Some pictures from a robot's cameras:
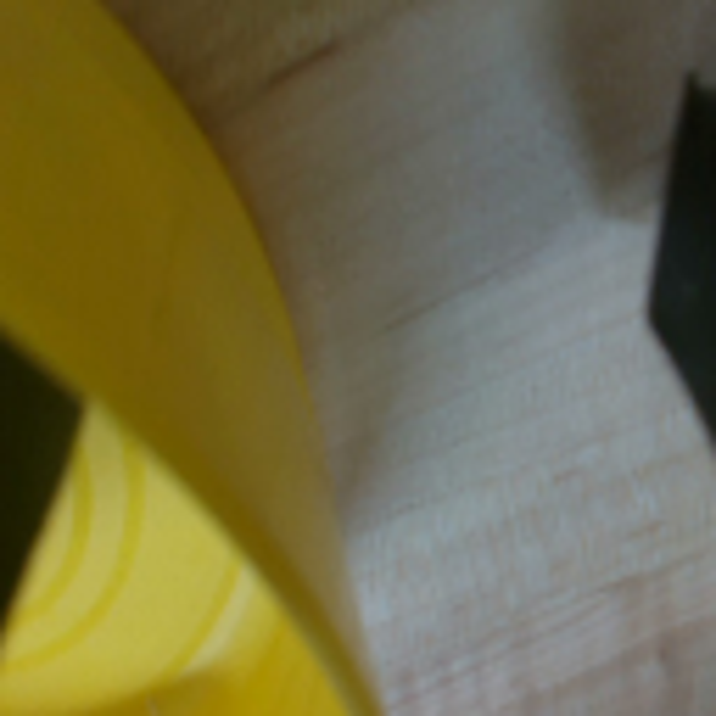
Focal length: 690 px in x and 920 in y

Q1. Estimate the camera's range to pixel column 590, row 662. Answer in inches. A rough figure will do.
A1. Estimated at 4 in.

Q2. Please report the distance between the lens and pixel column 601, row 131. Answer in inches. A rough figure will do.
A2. That's 3 in.

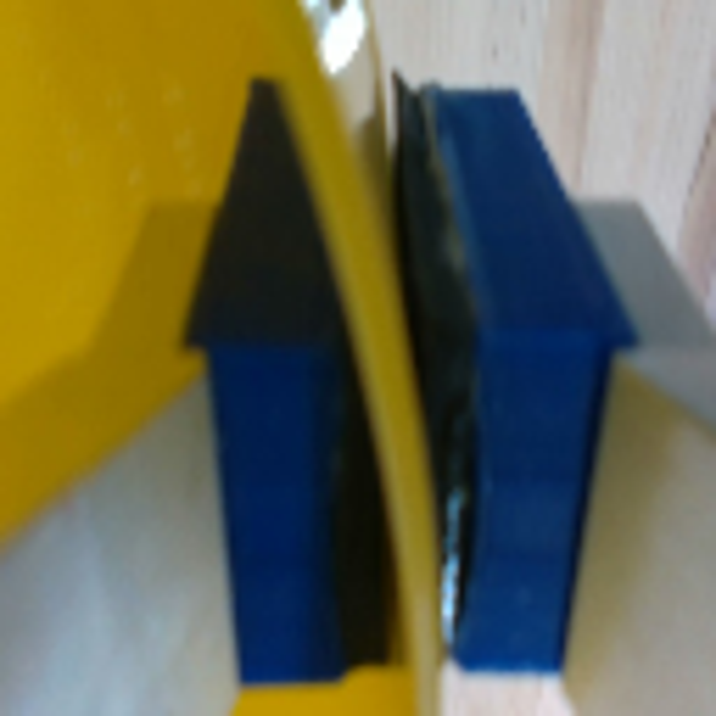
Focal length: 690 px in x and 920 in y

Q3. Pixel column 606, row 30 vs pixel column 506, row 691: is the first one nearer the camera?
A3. yep

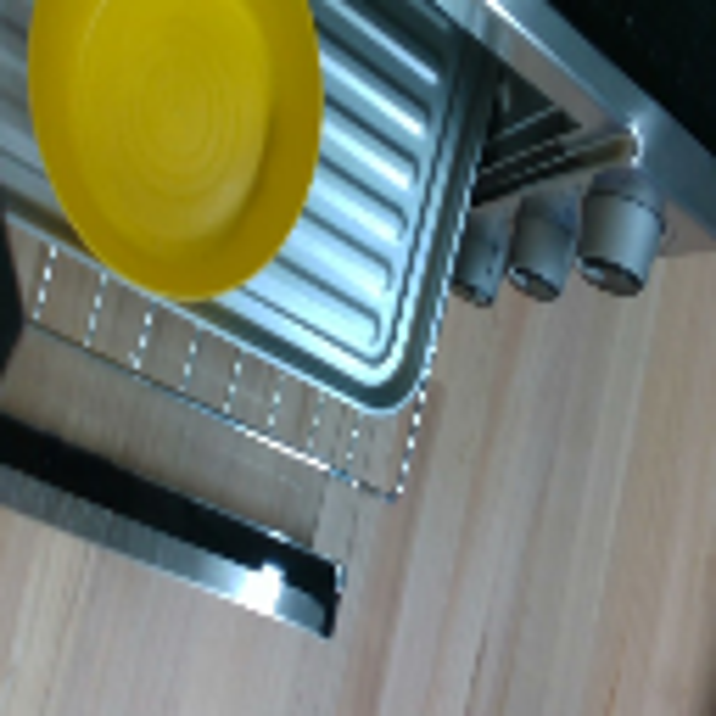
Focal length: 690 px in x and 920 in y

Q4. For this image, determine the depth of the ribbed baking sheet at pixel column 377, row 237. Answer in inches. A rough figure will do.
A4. Roughly 14 in from the viewpoint.

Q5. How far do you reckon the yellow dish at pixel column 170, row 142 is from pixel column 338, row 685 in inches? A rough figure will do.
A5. Close to 11 in.

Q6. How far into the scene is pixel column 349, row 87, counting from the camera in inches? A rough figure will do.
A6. It's 14 in away.

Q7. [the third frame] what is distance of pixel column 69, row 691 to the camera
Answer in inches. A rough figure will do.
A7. Its depth is about 16 in.

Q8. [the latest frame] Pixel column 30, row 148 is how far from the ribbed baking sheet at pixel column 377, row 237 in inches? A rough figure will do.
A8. They're about 7 in apart.

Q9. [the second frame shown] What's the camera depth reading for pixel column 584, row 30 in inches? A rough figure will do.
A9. About 14 in.

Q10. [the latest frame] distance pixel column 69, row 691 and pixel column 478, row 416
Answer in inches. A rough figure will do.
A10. ~12 in

